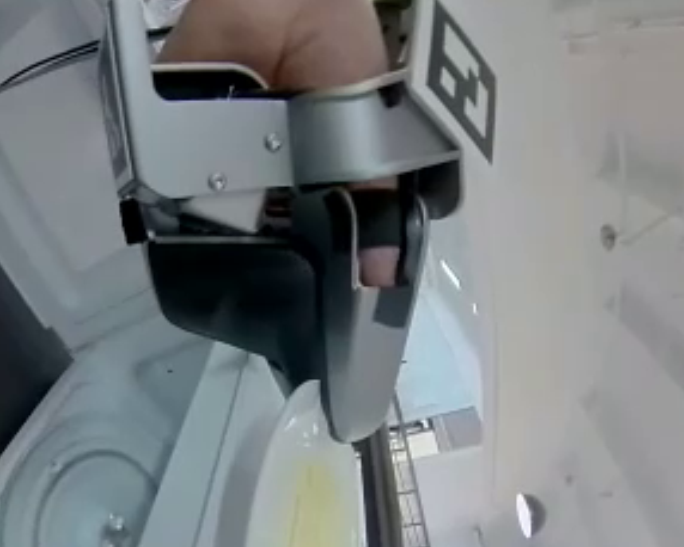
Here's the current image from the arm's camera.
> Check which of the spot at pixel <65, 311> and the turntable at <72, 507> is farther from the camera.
The spot at pixel <65, 311>.
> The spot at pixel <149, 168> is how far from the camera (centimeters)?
9.6 centimeters.
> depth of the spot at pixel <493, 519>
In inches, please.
233.1 inches.
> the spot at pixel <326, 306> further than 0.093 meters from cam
Yes.
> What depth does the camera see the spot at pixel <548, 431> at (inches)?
190.4 inches.
